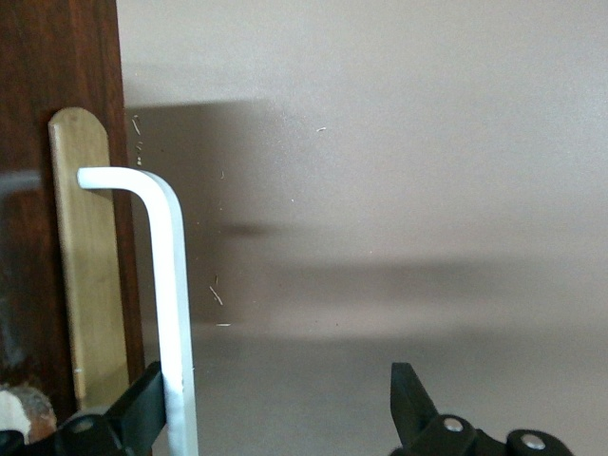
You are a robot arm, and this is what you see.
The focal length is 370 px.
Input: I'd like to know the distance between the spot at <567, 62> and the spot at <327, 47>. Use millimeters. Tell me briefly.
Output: Best guess: 162 millimetres.
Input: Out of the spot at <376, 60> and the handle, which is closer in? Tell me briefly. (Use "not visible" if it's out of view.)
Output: The handle is the nearer one.
